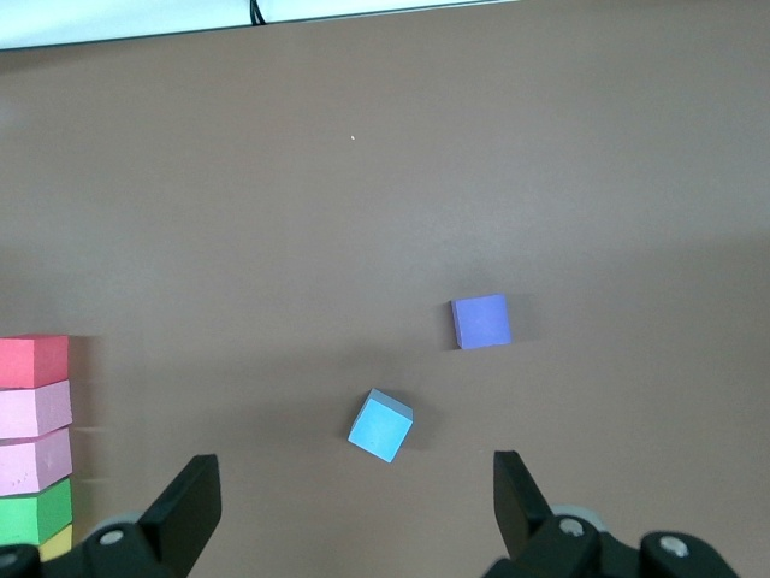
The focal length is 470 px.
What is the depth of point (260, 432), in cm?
63.0
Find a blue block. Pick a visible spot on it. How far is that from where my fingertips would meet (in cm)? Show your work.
Where the fingertips would meet: at (357, 460), depth: about 16.4 cm
Blue block: at (383, 422), depth: about 56.6 cm
Ahead = object depth - fingertip depth = 56.6 - 16.4 = 40.2 cm
Right of the fingertips: about 0.5 cm
Down from the fingertips: about 9.9 cm
Total distance = sqrt(ahead^2 + right^2 + down^2) = sqrt(40.2^2 + 0.5^2 + 9.9^2) = 41.4 cm
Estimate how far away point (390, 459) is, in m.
0.57
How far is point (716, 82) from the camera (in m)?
0.61
